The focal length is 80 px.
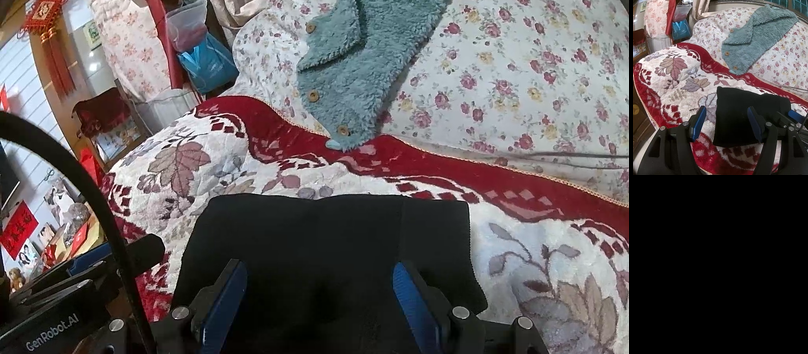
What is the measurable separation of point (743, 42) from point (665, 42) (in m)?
1.176

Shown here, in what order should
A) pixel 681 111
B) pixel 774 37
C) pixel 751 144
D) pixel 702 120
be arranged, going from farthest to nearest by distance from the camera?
pixel 774 37 > pixel 681 111 > pixel 751 144 > pixel 702 120

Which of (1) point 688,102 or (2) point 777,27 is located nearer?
(1) point 688,102

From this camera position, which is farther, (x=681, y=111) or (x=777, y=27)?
(x=777, y=27)

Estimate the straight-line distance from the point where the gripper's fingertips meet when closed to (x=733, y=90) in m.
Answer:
0.090

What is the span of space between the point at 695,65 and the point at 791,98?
0.568 m

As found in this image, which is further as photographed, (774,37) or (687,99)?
(774,37)

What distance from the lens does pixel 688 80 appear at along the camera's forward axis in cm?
39.2

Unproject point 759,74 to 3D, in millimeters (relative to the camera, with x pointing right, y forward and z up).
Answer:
(236, 461, 79)

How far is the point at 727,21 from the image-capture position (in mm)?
486

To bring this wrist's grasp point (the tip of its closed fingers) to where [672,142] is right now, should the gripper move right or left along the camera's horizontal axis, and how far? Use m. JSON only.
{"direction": "left", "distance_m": 0.062}

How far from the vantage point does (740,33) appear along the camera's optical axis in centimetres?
45.4

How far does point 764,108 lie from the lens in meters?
0.183

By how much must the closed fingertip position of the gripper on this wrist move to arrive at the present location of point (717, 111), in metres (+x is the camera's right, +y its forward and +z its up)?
(-0.015, 0.045, -0.016)

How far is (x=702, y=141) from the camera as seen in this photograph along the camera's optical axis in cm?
17.1

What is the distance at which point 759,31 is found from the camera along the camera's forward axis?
406 millimetres

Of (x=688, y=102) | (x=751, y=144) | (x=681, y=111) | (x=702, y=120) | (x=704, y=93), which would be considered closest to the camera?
(x=702, y=120)

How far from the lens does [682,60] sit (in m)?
0.403

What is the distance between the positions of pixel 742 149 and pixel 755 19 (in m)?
0.659

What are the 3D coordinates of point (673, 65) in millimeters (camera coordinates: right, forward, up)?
(-239, 363, 108)

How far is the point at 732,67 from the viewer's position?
519mm

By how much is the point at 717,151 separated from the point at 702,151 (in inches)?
1.52

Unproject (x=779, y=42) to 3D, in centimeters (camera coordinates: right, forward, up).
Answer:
(37.3, 37.8, 29.4)

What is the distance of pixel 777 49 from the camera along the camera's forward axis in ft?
1.285

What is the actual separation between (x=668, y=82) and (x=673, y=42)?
939 millimetres

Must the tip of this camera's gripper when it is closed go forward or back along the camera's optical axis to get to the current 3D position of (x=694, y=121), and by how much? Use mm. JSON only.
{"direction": "back", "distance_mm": 48}

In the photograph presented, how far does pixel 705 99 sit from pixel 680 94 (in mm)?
108
